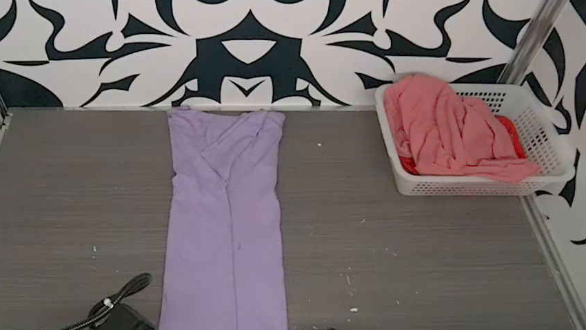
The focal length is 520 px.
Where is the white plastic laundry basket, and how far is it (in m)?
(542, 143), 1.077 m
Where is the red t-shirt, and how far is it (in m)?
(518, 146), 1.091 m
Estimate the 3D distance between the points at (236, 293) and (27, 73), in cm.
70.6
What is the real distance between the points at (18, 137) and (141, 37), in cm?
38.2
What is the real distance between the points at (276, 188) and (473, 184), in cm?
38.8
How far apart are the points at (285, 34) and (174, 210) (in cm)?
45.1
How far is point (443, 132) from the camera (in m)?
1.09
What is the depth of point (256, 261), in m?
0.97
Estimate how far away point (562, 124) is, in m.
1.04
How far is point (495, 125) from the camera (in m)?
1.09
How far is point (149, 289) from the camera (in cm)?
75.3
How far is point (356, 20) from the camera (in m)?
1.11
